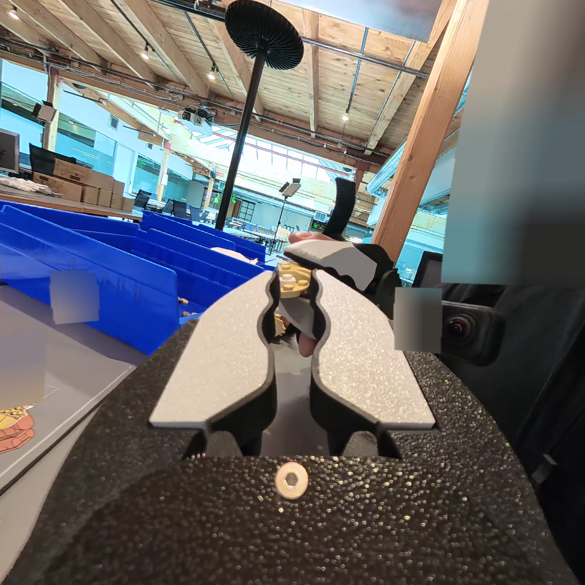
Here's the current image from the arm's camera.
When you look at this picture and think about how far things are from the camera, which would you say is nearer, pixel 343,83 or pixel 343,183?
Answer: Pixel 343,183.
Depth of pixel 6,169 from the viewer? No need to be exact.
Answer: Approx. 219 centimetres.
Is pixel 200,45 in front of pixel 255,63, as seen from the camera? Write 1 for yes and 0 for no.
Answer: 0
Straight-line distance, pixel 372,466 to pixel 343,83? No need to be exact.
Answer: Approx. 528 centimetres.
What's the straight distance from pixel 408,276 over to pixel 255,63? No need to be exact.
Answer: Approx. 411 centimetres.
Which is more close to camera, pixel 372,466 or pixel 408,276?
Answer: Pixel 372,466.
